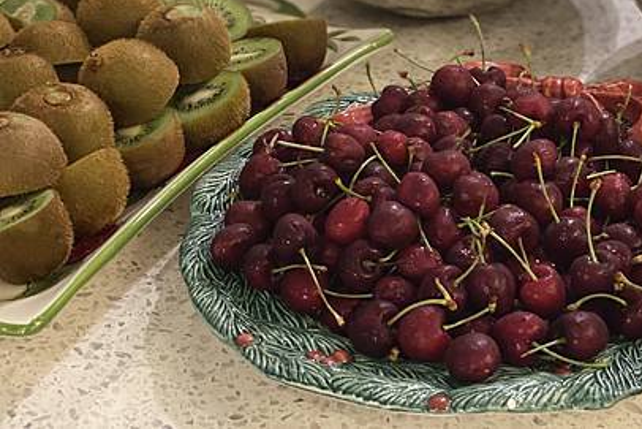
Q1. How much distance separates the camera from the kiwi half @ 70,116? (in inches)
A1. It's about 36.5 in away.

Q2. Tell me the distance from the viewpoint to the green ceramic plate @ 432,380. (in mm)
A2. Somewhere near 842 mm.

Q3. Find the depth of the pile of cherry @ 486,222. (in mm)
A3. Estimated at 876 mm.

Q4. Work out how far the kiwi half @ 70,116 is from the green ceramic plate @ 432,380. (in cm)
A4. They're about 24.4 cm apart.

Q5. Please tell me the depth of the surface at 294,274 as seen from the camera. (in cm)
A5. It's roughly 87.5 cm from the lens.

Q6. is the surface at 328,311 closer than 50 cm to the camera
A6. No.

